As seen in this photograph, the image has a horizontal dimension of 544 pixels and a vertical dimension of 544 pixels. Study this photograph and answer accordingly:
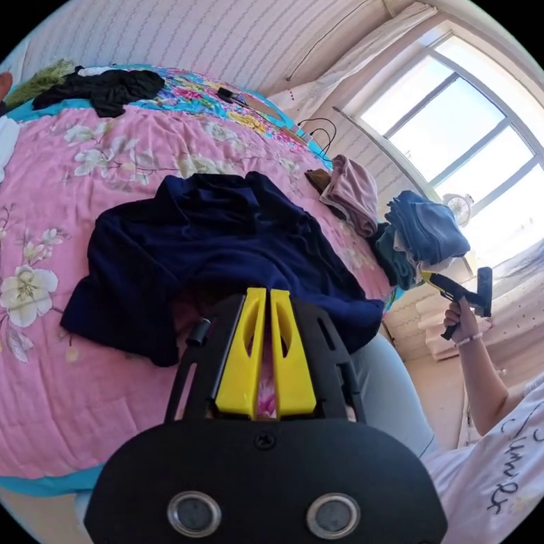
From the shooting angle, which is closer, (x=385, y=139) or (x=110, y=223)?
(x=110, y=223)

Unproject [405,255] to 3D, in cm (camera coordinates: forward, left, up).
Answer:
(59.8, -46.9, 6.5)

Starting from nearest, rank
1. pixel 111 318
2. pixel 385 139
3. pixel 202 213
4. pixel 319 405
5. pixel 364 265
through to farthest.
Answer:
1. pixel 319 405
2. pixel 111 318
3. pixel 202 213
4. pixel 364 265
5. pixel 385 139

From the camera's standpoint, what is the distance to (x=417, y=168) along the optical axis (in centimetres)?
132.0

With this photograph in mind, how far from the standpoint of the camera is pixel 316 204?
62.2 centimetres

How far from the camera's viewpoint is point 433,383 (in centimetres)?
93.6

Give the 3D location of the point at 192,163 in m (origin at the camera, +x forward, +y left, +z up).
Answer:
(0.407, 0.188, 0.260)

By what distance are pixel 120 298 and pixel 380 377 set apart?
498 millimetres

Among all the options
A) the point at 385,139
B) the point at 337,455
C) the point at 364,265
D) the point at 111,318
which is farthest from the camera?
the point at 385,139

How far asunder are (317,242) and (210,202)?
0.236 meters

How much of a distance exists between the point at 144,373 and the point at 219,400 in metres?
0.183

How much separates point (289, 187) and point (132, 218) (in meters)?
0.468

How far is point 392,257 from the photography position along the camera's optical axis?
63.2cm

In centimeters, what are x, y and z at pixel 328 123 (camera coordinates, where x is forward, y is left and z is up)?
(159.7, -55.8, 148.9)

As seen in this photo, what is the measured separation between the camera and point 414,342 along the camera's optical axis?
1388 mm

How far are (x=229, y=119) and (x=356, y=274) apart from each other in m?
0.786

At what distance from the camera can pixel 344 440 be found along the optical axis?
0.134 feet

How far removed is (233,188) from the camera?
391 mm

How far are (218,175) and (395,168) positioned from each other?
1.590 metres

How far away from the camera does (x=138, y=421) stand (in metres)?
0.141

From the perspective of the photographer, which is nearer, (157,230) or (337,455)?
(337,455)

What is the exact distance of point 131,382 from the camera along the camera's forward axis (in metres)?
0.160

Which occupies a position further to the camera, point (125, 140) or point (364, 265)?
point (364, 265)
